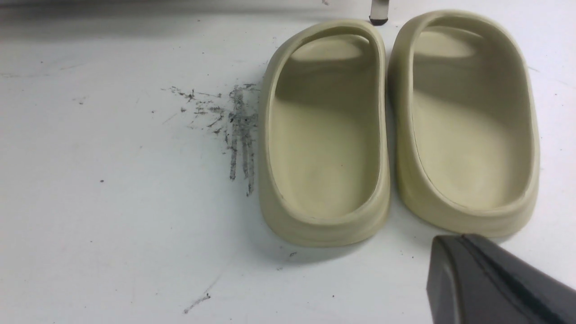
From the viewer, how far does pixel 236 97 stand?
395 millimetres

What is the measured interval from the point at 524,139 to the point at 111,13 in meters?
0.480

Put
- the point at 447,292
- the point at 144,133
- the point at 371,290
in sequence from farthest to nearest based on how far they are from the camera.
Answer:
1. the point at 144,133
2. the point at 371,290
3. the point at 447,292

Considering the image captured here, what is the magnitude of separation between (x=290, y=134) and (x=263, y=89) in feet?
0.150

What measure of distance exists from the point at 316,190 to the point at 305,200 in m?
0.013

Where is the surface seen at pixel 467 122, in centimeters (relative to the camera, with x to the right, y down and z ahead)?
(14.4, -3.5, 33.0)

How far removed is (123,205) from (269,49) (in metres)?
0.237

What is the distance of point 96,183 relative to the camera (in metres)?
0.317

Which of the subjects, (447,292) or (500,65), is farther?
(500,65)

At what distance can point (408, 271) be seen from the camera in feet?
0.865

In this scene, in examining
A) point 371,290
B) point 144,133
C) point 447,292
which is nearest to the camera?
point 447,292

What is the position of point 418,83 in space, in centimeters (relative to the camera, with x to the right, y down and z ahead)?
(11.1, -7.0, 35.1)

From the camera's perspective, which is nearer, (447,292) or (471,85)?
(447,292)

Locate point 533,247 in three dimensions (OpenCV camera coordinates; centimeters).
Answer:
(16.1, 5.4, 27.0)

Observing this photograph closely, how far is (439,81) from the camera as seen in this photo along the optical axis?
1.161 ft

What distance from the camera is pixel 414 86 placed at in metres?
0.348

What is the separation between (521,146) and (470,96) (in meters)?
0.065

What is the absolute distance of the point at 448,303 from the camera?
83 mm

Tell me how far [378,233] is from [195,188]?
0.142m

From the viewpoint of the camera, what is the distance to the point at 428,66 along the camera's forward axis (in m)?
0.358

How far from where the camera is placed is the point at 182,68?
429 mm

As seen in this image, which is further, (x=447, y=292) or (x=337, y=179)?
(x=337, y=179)

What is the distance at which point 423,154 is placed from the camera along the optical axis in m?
0.304
